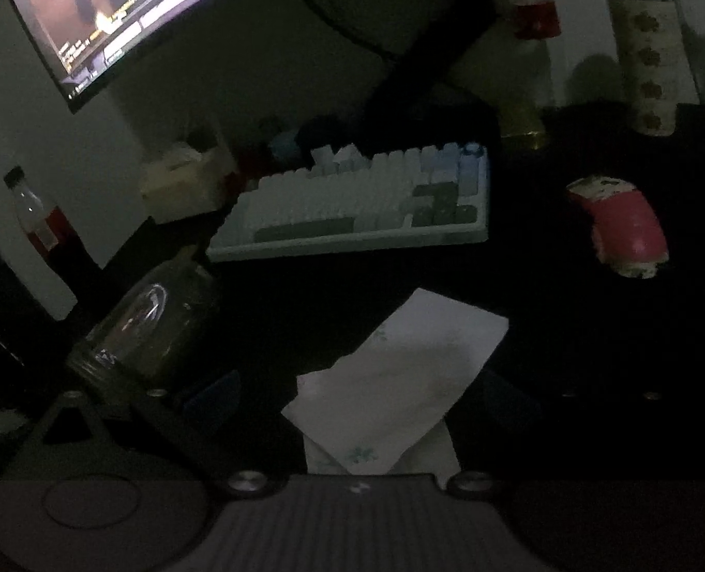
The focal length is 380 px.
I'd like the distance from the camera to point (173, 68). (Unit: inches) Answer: 22.2 in
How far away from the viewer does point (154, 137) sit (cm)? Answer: 68.3 cm
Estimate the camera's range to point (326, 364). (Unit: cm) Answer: 27.5 cm
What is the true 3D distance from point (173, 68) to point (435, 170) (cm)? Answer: 53.1 cm
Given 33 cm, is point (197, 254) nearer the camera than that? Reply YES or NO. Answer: NO
